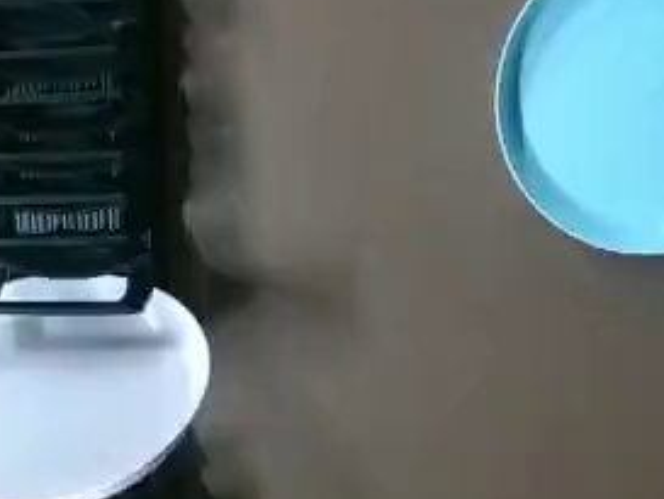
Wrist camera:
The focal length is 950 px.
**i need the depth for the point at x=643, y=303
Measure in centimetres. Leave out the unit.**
59.6

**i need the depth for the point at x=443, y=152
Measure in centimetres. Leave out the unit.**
58.0

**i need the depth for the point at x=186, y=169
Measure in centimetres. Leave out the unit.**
57.9

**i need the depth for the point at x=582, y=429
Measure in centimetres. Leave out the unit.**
60.9

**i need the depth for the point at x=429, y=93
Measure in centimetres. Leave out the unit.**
57.4

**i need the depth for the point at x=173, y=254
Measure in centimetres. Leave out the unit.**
58.6

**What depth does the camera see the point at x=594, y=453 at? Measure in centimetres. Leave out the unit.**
61.2

